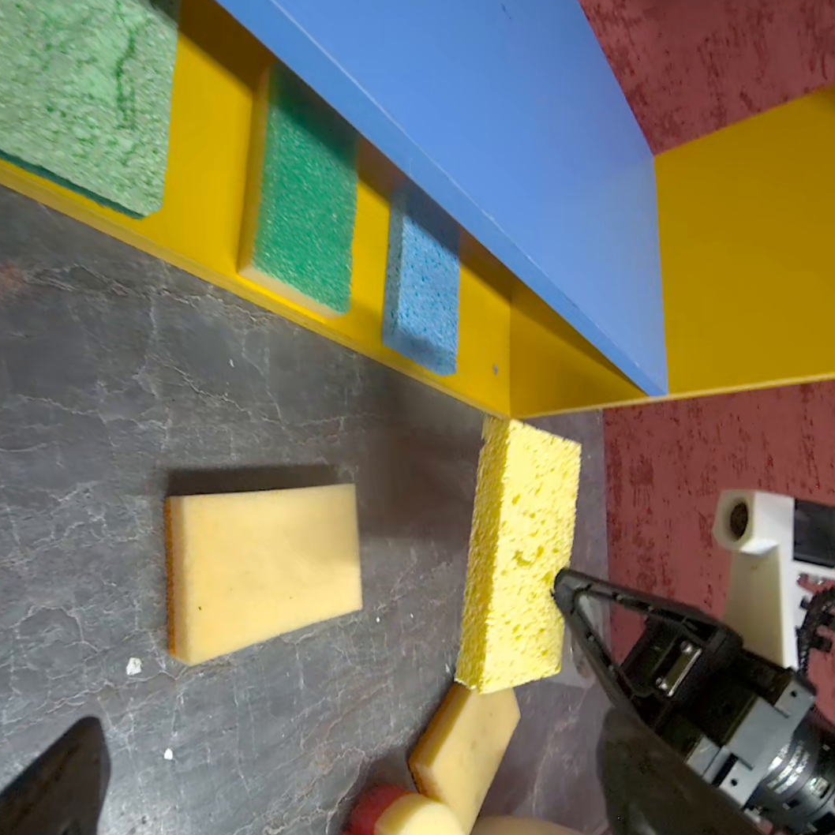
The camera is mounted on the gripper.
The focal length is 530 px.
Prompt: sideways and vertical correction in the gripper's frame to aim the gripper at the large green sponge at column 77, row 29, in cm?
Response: Move 10.7 cm left and 12.9 cm up.

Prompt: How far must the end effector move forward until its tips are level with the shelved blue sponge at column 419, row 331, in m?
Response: 0.315 m more.

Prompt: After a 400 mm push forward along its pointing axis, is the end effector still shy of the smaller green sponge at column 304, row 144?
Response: no

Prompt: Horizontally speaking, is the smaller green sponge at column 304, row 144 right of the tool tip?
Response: no

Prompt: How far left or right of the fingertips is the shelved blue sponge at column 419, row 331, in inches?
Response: Close to 2.1 in right.

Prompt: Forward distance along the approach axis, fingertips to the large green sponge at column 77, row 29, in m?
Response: 0.199 m from the fingertips.

